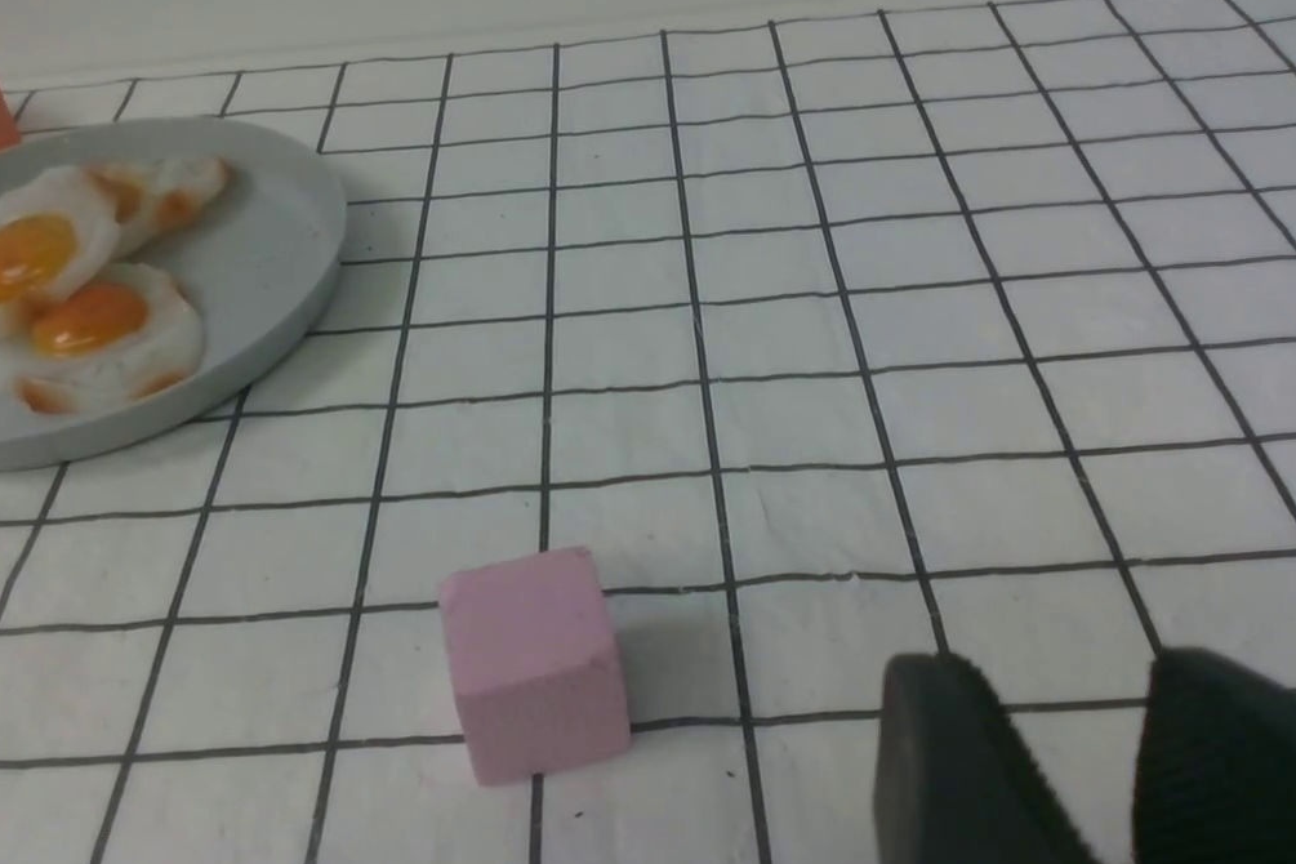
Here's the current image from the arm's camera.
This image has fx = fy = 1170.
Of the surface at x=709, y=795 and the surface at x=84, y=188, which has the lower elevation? the surface at x=709, y=795
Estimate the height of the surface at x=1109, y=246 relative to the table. about 0.0 centimeters
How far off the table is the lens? about 23.1 centimeters
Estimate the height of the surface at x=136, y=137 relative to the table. about 1.6 centimeters
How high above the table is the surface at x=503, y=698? about 3.2 centimeters
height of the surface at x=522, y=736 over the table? about 1.8 centimeters
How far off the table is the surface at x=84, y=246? about 2.1 centimeters
